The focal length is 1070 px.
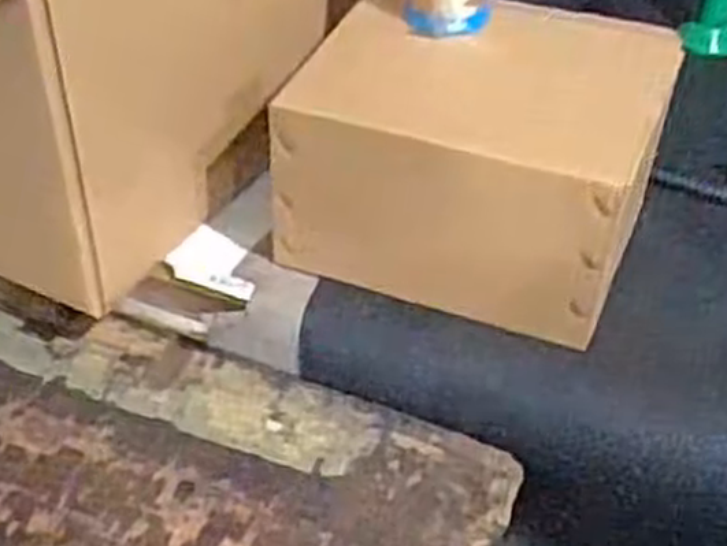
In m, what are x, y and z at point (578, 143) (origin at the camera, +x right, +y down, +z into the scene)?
(0.134, -0.080, 0.688)

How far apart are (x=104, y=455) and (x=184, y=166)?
220 mm

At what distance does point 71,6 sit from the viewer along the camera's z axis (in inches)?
24.39

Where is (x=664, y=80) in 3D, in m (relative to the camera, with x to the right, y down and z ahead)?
(0.202, -0.127, 0.743)

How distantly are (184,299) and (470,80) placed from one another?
25.2cm

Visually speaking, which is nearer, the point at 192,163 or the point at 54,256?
the point at 54,256

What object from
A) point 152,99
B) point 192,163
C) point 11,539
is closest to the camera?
point 11,539

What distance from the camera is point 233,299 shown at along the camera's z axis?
767 mm

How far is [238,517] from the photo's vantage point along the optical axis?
667 millimetres

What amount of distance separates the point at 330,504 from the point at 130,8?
0.33 m

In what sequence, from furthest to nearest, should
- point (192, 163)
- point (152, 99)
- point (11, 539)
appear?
point (192, 163) > point (152, 99) > point (11, 539)

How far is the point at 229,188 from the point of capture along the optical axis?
2.782ft

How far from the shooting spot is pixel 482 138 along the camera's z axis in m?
0.69

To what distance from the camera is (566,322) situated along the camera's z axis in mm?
712

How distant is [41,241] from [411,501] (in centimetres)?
29.6

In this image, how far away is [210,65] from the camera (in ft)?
2.54

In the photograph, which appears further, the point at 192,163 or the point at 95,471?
the point at 192,163

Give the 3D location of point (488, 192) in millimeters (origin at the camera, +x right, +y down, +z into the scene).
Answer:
(77, -49, 682)

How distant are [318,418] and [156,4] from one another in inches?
11.32

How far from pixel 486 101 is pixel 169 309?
0.879ft

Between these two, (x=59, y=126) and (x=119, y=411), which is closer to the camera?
(x=59, y=126)

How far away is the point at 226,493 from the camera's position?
0.68m

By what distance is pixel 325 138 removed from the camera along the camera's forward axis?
70.9 cm
